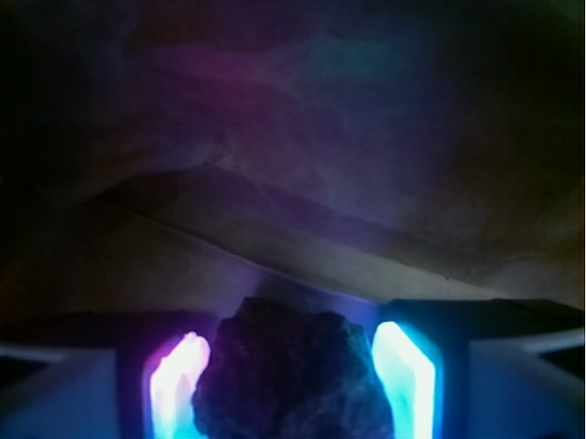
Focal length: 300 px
From where the picture was taken, the spot at pixel (141, 280) is about 0.069 m away.
The spot at pixel (101, 248) appears at a camera distance of 0.071 m.
The distance from the camera to the spot at pixel (94, 255) is 0.070 m.
Judging by eye, the spot at pixel (146, 265) is 0.070 m from the camera.
The actual distance between the spot at pixel (101, 248) and the spot at pixel (141, 280) is close to 0.013 m.
